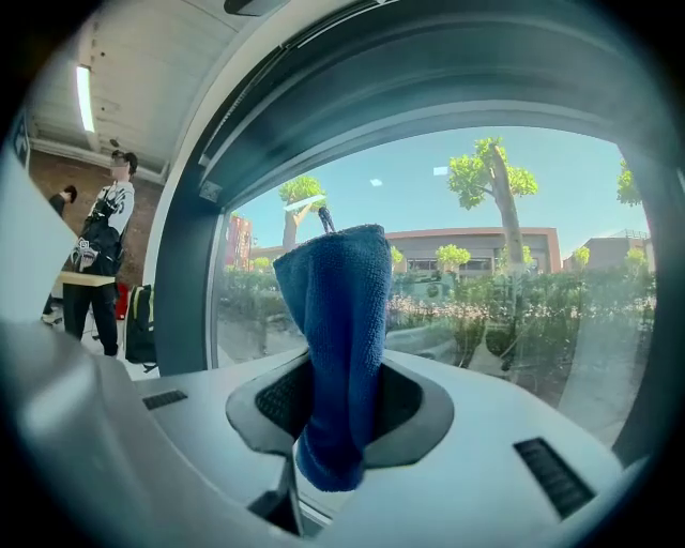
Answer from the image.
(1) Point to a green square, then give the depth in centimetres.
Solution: Green square not found
(2) At which pixel can you see the folded blue cloth, and how far away, in centimetres?
Solution: (341,322), 7.3 cm
